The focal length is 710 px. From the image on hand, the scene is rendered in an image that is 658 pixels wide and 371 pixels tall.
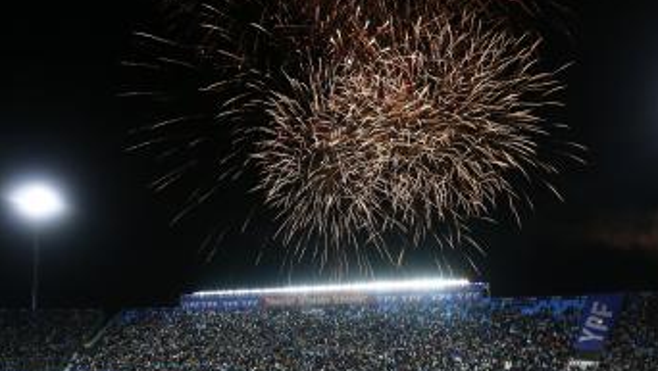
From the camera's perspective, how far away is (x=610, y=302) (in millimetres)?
69393

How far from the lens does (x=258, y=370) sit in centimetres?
7370

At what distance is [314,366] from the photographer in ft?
236

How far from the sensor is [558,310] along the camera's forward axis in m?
71.6

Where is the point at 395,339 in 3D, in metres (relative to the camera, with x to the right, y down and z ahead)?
(6.95, 16.28, 73.57)

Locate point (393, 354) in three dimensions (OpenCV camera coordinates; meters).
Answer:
(6.48, 17.15, 70.38)

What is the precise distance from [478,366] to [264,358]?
78.2 feet

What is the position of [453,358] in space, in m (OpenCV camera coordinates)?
(11.91, 16.74, 67.36)

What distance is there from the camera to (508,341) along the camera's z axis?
222 feet

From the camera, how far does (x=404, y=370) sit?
67.1 m

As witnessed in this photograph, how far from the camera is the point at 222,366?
76.1 metres

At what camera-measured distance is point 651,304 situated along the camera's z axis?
66.0 metres

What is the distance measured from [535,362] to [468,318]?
39.1 feet

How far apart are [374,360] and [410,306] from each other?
10950mm

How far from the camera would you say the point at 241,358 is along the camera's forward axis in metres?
77.1
